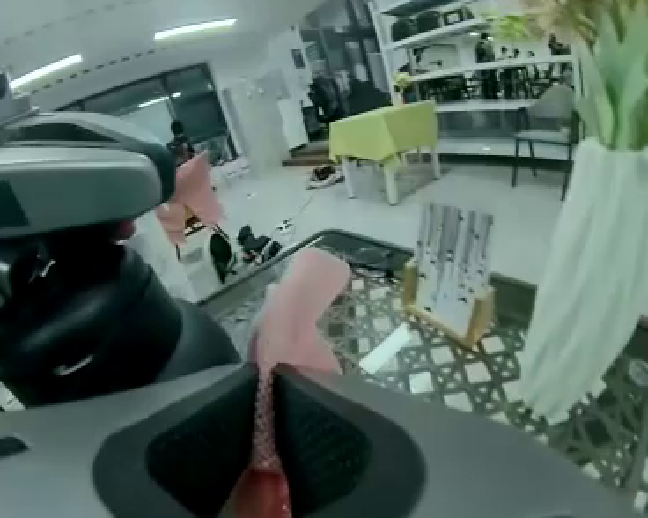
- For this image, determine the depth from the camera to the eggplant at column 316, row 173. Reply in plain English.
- I don't see an eggplant.
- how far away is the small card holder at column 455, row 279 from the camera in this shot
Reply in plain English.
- Roughly 28 cm from the viewpoint.
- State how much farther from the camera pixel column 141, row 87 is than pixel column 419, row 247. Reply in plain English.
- Looks like 327 cm.
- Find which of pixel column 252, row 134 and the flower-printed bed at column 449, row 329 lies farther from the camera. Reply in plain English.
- I don't see any flower-printed bed in this image.
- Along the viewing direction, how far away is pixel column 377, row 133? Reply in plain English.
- I'd estimate 190 cm.
